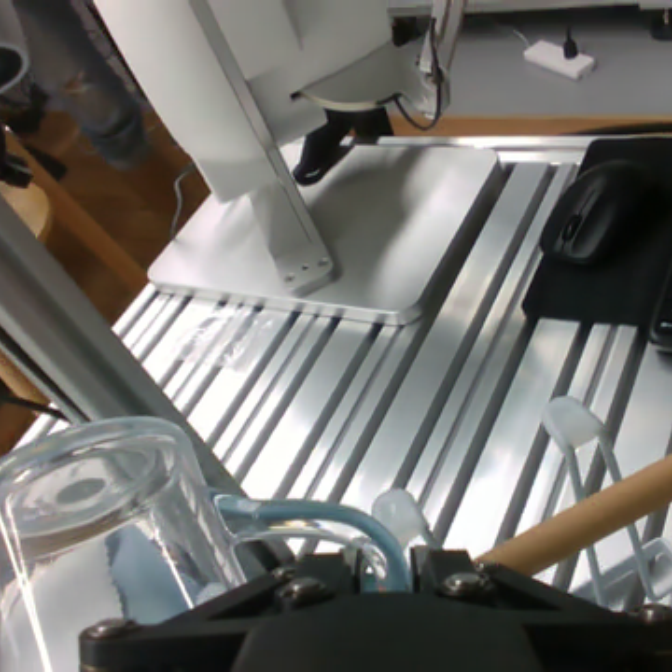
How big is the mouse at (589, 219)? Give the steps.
Physical span ≈ 9.9 cm
Opposite edges: (553, 259), (641, 165)
Span in pixels = √((641 - 553)² + (259 - 165)²) = 129 px
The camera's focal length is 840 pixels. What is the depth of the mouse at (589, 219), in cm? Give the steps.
Distance = focal length · physical span / span in pixels = 840 · 9.9 / 129 = 64.5 cm
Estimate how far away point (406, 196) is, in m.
0.730
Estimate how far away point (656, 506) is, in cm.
28.4
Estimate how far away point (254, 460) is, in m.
0.596
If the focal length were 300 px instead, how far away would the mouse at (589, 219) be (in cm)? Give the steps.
Distance = focal length · physical span / span in pixels = 300 · 9.9 / 129 = 23.0 cm
